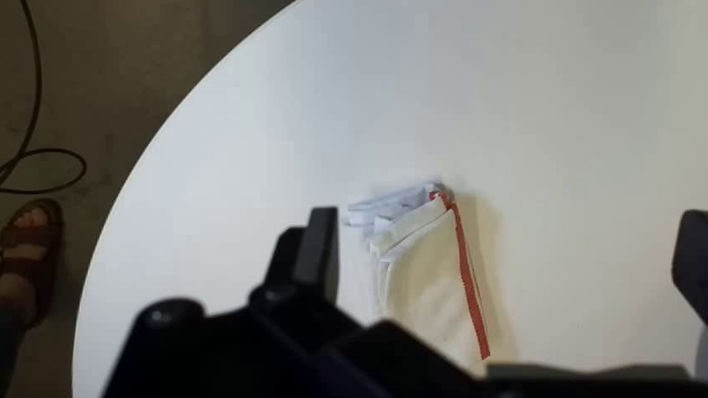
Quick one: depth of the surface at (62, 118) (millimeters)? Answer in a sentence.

In camera coordinates, the surface at (62, 118) has a depth of 1443 mm.

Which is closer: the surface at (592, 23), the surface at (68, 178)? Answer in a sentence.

In the depth comparison of the surface at (592, 23) and the surface at (68, 178), the closer one is the surface at (592, 23).

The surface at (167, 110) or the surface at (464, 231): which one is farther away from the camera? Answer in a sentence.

Depth comparison of the surface at (167, 110) and the surface at (464, 231): the farther is the surface at (167, 110).

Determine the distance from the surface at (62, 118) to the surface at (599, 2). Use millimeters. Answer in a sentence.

The surface at (62, 118) and the surface at (599, 2) are 1310 mm apart.

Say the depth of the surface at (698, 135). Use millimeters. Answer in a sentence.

The photo places the surface at (698, 135) at a depth of 476 mm.

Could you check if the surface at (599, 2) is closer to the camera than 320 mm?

no

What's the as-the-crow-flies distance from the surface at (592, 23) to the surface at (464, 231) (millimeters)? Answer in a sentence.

The distance of the surface at (592, 23) from the surface at (464, 231) is about 193 mm.

